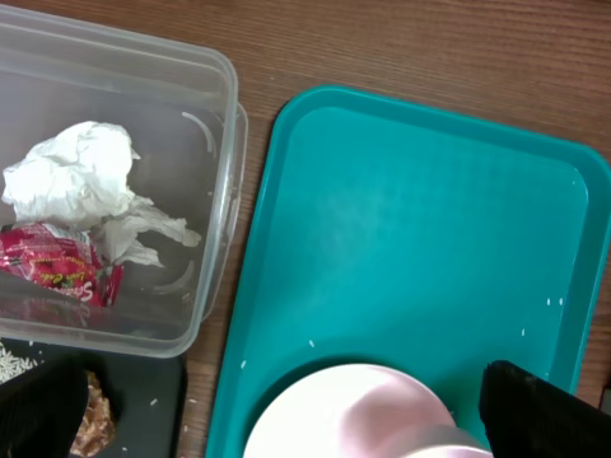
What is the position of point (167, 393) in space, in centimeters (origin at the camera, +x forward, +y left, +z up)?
(33.8, 11.6, -13.8)

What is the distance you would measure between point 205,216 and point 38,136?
0.148m

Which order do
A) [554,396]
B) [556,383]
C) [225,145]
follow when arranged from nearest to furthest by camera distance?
1. [554,396]
2. [225,145]
3. [556,383]

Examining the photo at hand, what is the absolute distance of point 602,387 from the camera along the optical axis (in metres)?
0.391

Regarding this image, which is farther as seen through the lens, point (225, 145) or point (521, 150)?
point (521, 150)

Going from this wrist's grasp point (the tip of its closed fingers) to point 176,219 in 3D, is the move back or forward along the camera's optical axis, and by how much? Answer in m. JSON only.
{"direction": "forward", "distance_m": 0.221}

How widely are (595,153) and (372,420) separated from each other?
0.978 ft

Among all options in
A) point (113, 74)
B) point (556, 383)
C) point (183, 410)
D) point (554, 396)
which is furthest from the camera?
point (556, 383)

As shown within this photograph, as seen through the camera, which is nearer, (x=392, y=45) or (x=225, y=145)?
(x=225, y=145)

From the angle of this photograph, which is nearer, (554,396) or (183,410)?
(554,396)

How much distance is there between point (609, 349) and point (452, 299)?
0.159 metres

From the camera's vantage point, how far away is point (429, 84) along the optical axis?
14.23 inches

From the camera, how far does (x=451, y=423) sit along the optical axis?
351mm

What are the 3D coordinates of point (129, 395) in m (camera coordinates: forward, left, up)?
(0.335, 0.147, -0.138)

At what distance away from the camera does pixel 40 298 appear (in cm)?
30.3

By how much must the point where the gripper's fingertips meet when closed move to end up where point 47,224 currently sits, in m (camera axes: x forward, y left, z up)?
(0.181, 0.173, 0.037)

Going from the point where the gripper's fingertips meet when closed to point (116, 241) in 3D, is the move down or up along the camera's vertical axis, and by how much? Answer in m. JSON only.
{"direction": "up", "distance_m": 0.025}

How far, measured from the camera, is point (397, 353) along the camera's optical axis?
1.189 feet

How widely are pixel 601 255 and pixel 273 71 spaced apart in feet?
1.070

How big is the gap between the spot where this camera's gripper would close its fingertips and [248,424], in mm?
290

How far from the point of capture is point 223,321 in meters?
0.346

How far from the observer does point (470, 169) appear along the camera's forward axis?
0.366 metres

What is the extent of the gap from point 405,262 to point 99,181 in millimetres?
253

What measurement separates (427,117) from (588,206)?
171mm

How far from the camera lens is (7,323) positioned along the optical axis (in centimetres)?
23.4

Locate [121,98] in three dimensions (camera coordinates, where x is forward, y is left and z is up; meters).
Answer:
(0.326, 0.149, 0.106)

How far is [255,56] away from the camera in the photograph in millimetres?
342
